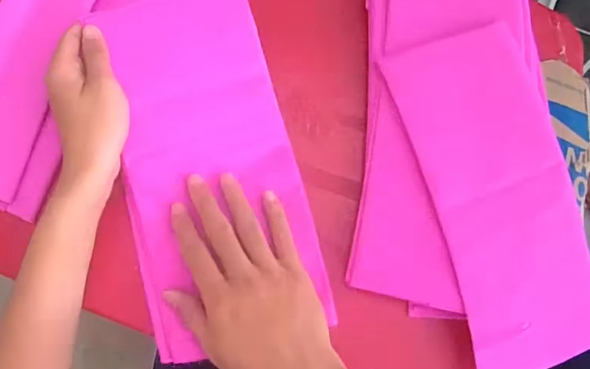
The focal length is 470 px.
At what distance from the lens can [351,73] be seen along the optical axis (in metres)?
0.42

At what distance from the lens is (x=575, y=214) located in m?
0.35

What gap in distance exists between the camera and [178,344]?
0.35 m

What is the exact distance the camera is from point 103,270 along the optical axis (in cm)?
36.4

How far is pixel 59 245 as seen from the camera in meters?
0.31

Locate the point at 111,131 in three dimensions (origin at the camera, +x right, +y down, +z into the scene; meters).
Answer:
(-0.134, -0.043, 0.334)

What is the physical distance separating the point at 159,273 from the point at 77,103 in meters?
0.15

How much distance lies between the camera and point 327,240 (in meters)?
0.38

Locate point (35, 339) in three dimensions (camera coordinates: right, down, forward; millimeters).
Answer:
(-194, 115, 304)

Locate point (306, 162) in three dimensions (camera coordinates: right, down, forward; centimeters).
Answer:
(1.0, -1.8, 39.2)

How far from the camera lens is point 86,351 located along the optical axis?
0.79m

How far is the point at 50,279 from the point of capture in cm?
31.2

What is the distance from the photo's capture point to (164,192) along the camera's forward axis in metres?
0.37

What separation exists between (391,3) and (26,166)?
35.4 cm
